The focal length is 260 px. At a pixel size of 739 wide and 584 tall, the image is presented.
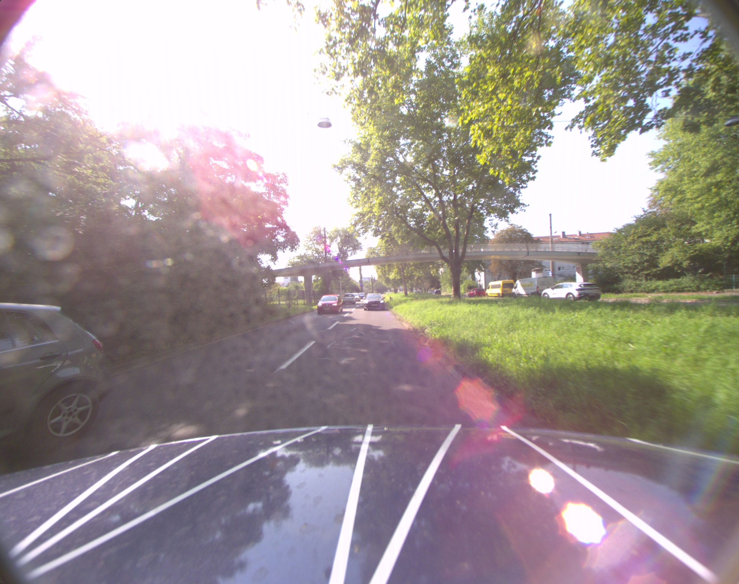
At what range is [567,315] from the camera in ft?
27.6

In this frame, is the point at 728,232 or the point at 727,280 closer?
the point at 728,232

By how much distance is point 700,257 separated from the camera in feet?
74.7

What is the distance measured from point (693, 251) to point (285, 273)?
3770cm

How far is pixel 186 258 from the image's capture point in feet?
26.5

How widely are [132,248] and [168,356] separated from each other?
298 centimetres

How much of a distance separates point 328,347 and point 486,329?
15.6ft

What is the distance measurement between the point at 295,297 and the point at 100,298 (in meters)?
19.9

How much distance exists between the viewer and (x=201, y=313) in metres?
9.25

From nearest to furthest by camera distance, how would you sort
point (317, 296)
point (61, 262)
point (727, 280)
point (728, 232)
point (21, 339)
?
point (21, 339), point (61, 262), point (728, 232), point (727, 280), point (317, 296)

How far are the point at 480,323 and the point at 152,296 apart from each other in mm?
9640

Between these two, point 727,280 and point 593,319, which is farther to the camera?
point 727,280

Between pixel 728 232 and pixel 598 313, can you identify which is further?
pixel 728 232

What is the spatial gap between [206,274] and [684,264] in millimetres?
31995

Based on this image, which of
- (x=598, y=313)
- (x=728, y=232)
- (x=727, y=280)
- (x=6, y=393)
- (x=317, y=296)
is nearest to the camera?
(x=6, y=393)

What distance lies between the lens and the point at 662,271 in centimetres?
2365

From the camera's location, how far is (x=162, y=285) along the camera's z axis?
728 cm

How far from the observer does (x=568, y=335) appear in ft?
19.1

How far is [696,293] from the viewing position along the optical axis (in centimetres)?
2012

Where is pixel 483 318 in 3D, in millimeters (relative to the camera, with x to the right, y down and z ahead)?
(3886, 824, 8913)

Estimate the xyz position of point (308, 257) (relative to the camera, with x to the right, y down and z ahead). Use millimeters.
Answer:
(-9280, -5638, 38663)

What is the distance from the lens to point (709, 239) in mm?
21231

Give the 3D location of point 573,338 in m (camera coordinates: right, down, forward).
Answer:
(4.47, 0.96, 5.74)
